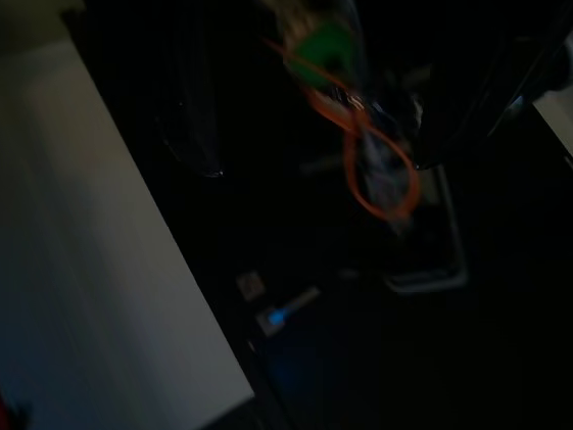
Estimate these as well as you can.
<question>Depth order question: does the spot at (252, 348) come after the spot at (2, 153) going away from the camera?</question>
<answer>Yes.</answer>
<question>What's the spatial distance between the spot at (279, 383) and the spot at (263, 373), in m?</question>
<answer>0.043m.</answer>
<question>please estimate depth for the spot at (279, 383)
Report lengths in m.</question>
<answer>0.893m.</answer>
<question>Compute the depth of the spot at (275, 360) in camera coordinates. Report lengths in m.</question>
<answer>0.902m.</answer>
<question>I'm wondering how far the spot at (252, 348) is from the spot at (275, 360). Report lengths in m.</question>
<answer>0.056m.</answer>
